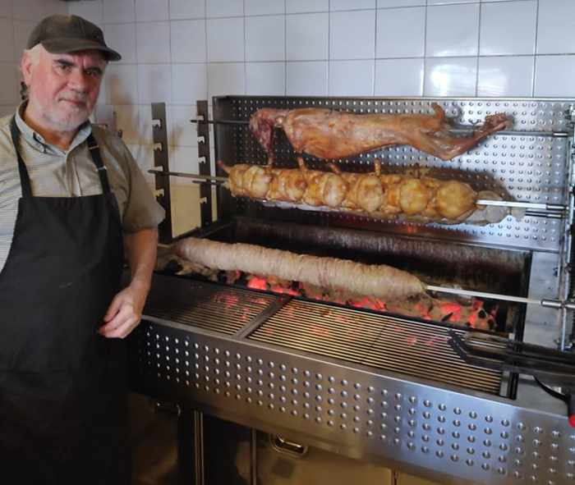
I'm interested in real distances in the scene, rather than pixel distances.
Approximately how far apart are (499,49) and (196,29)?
1.46m

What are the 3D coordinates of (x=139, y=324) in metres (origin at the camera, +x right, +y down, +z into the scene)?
(-0.45, 0.25, 1.68)

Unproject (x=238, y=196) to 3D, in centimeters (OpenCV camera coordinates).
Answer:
(-21, -20, 234)

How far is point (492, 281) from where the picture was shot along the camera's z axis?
2.04 m

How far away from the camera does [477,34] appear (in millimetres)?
2166

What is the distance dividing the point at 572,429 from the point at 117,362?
46.3 inches

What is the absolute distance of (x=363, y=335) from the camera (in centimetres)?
155

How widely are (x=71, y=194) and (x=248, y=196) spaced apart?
821 mm

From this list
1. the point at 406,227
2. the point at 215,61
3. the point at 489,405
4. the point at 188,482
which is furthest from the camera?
the point at 215,61

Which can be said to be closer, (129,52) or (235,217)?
(235,217)

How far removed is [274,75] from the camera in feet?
8.58

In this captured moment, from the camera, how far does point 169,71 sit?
9.50 ft

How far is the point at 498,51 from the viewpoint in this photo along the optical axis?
7.05ft

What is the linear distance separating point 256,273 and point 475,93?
45.4 inches

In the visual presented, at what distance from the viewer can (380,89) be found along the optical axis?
2.39 meters

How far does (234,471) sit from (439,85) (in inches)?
65.9

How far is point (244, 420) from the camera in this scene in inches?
61.5

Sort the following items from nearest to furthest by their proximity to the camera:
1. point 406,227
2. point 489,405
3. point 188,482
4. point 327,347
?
1. point 489,405
2. point 327,347
3. point 188,482
4. point 406,227

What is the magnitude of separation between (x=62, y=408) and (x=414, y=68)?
1831 mm

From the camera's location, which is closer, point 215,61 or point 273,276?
point 273,276

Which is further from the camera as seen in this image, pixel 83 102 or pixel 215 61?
pixel 215 61

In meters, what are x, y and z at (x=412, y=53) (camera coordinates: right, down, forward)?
(0.52, -0.79, 2.29)

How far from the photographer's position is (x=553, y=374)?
1212mm
